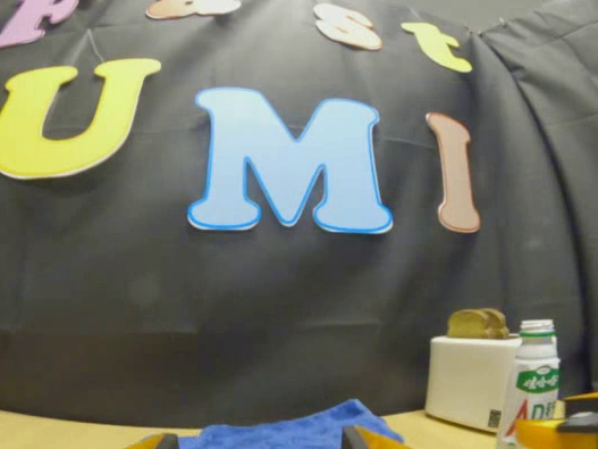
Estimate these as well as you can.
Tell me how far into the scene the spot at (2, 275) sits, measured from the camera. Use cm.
That's 45.6 centimetres.
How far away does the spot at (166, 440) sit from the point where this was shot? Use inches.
Roughly 4.5 inches.
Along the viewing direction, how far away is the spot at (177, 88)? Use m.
That's 0.648 metres.
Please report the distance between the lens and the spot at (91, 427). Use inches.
Maybe 17.2 inches.
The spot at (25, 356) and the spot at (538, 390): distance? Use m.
They're about 0.720 metres apart.
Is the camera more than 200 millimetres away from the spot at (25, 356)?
Yep
